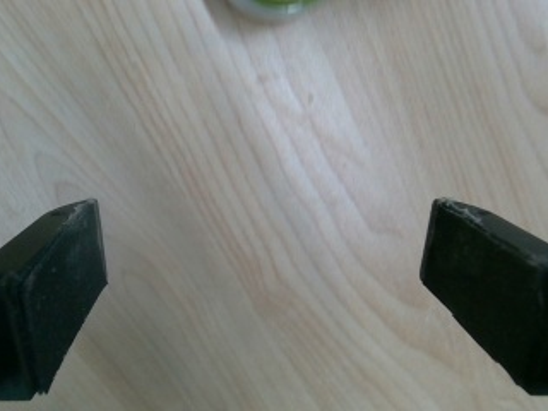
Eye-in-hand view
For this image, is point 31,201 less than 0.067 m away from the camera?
nope

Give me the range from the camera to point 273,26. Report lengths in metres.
0.157 m

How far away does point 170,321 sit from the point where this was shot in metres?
0.186 m

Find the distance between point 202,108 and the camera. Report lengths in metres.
0.161 m

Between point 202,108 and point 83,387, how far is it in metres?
0.157 m

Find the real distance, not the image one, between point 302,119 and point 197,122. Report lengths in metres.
0.047 m

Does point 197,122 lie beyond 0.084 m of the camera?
yep

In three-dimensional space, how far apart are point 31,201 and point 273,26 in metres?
0.130 m

